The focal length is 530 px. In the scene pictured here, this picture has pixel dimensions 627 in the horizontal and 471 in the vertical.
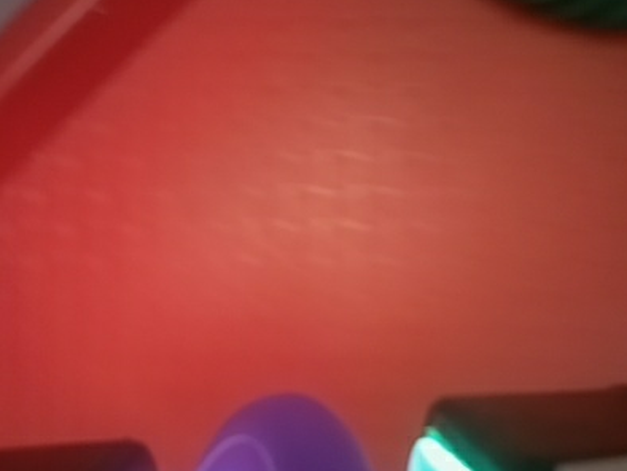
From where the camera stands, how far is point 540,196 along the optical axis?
4.94 inches

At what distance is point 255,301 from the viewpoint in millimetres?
121

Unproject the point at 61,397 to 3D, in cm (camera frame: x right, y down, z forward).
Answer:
(-5.9, 3.8, 11.7)

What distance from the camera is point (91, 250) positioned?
0.119 meters

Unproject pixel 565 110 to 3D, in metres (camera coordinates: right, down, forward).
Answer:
(0.059, -0.030, 0.127)

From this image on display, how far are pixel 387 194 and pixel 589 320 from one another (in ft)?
0.188

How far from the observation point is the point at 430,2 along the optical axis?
0.126 meters

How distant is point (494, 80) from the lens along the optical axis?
12.6 centimetres

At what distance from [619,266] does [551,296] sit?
0.061 feet

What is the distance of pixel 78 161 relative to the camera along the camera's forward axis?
120 millimetres

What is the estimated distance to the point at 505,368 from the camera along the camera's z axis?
0.123 metres

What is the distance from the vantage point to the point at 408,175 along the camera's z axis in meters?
0.124

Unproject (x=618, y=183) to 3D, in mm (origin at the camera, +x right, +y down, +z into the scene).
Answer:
(73, -13, 127)

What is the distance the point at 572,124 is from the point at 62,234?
12.2 cm

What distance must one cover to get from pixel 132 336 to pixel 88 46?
0.065 m

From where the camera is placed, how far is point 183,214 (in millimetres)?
121

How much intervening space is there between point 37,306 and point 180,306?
1.33 inches

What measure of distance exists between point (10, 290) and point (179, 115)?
57mm
